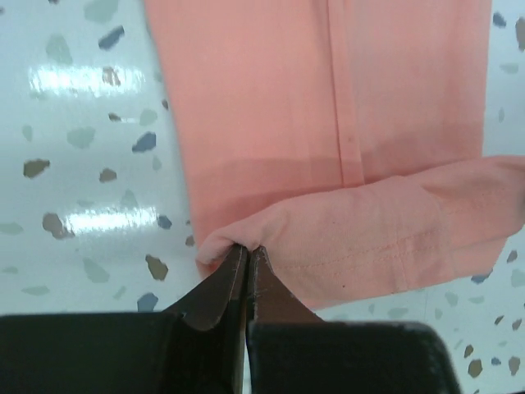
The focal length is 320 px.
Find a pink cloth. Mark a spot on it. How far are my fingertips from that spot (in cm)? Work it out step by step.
Where the fingertips would meet: pixel (250, 252), depth: about 14.8 cm
Pink cloth: pixel (350, 100), depth: about 19.9 cm
Forward = object depth - fingertip depth = 19.9 - 14.8 = 5.1 cm
Right of the fingertips: about 6.0 cm
Down from the fingertips: about -8.6 cm
Straight-line distance = sqrt(forward^2 + right^2 + down^2) = sqrt(5.1^2 + 6.0^2 + (-8.6)^2) = 11.7 cm
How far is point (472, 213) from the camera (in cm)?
16.7
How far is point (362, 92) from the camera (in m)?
0.200
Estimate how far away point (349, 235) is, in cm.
15.4
